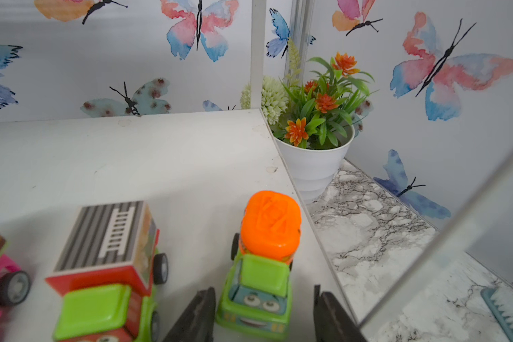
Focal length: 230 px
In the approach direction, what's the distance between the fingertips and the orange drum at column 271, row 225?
10 millimeters forward.
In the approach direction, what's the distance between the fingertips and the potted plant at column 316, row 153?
180 millimeters forward.
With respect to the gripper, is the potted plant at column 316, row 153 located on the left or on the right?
For the potted plant at column 316, row 153, it's right.
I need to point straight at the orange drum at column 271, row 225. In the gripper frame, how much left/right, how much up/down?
It's 4 millimeters right and 29 millimeters up.
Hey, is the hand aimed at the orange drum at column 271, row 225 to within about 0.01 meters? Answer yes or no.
No
